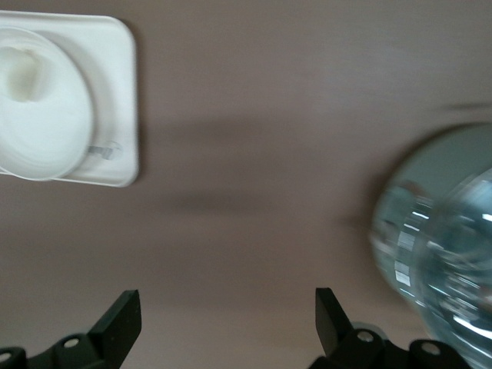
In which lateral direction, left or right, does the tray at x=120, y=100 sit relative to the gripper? left
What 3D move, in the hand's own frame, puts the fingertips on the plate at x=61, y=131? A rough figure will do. 25 cm to the left; 11 cm up; 28 cm forward
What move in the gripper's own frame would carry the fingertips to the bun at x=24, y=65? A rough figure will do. 29 cm to the left; 20 cm up; 27 cm forward
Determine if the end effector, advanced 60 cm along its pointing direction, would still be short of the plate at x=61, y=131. nope
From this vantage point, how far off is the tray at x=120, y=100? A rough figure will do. about 40 cm
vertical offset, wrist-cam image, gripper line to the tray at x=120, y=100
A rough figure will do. 15 cm up
